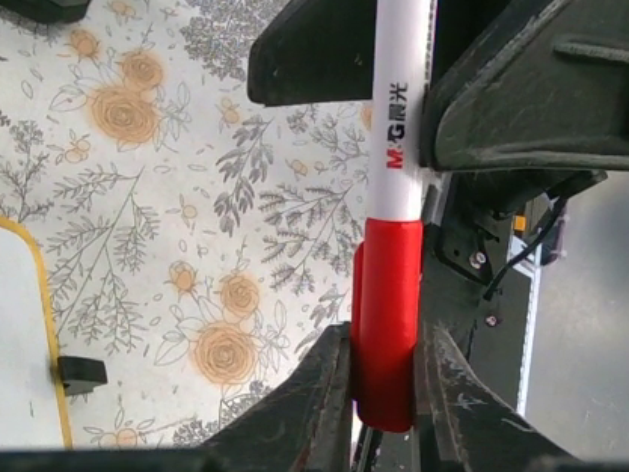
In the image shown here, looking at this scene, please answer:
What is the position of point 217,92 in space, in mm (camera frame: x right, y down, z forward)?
(-69, -106, 498)

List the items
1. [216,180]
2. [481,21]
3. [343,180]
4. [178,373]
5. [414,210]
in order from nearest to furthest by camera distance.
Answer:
[414,210] < [481,21] < [178,373] < [216,180] < [343,180]

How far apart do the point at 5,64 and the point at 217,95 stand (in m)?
0.137

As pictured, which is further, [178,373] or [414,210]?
[178,373]

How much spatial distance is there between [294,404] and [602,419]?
0.553 metres

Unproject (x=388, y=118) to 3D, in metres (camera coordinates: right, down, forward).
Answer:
(0.013, -0.021, 0.115)

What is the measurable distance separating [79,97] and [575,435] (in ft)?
1.532

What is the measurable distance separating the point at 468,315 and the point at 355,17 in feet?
1.343

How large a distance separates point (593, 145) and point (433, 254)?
398 mm

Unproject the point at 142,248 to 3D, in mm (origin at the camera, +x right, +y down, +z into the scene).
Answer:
(-105, 8, 420)

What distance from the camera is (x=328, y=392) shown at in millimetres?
99

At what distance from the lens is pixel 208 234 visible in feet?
1.465

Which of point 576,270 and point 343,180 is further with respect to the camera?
point 576,270

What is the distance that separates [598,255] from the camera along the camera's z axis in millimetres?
653

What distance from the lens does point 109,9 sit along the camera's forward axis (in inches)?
18.86

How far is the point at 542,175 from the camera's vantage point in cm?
52.6

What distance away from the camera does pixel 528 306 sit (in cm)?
56.7

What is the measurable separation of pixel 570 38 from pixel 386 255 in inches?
2.22

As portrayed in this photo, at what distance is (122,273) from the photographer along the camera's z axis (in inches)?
16.06

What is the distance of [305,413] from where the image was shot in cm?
9.1

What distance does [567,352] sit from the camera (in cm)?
57.1

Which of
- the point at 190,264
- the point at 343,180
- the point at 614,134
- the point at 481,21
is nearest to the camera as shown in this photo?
the point at 614,134
